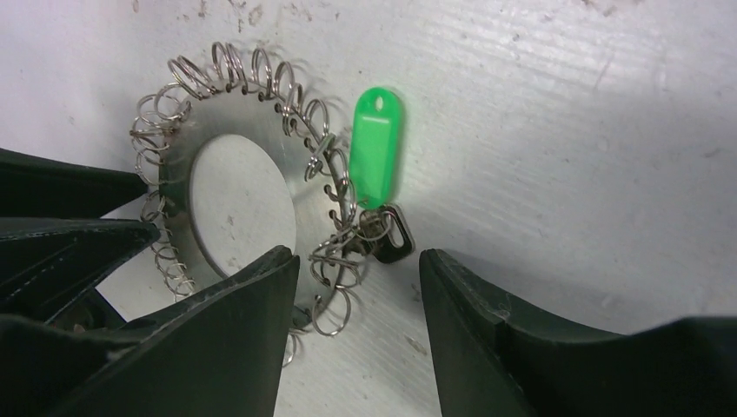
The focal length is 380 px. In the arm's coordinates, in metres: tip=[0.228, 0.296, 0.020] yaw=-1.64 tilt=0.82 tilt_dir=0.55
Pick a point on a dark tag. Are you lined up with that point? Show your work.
Dark tag: pixel (388, 241)
Going straight down, the gripper lands at: (377, 243)
Error right in the image ≈ 0.005 m
Error up in the image ≈ 0.001 m
Image right, in the arm's axes = (cos(yaw), sin(yaw)) = (cos(-1.64), sin(-1.64)) = (-0.069, -0.998)
Image up, in the arm's axes = (-sin(yaw), cos(yaw)) = (0.998, -0.069)
Move = error right · image right + error up · image up = 0.005 · (-0.069, -0.998) + 0.001 · (0.998, -0.069) = (0.001, -0.005) m
New position = tip + move = (0.228, 0.296) + (0.001, -0.005) = (0.229, 0.291) m
Distance to move = √(0.001² + (-0.005)²) = 0.005 m
Lined up (within 0.02 m)? 0.005 < 0.02, so yes
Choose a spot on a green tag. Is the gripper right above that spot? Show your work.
Green tag: pixel (375, 148)
Going straight down, the gripper lands at: (377, 243)
Error right in the image ≈ 0.000 m
Error up in the image ≈ 0.040 m
Image right, in the arm's axes = (cos(yaw), sin(yaw)) = (cos(-1.64), sin(-1.64)) = (-0.069, -0.998)
Image up, in the arm's axes = (-sin(yaw), cos(yaw)) = (0.998, -0.069)
Move = error right · image right + error up · image up = 0.000 · (-0.069, -0.998) + 0.040 · (0.998, -0.069) = (0.040, -0.003) m
New position = tip + move = (0.228, 0.296) + (0.040, -0.003) = (0.268, 0.293) m
Distance to move = √(0.040² + (-0.003)²) = 0.040 m
Lined up (within 0.02 m)? 0.040 ≥ 0.02, so no
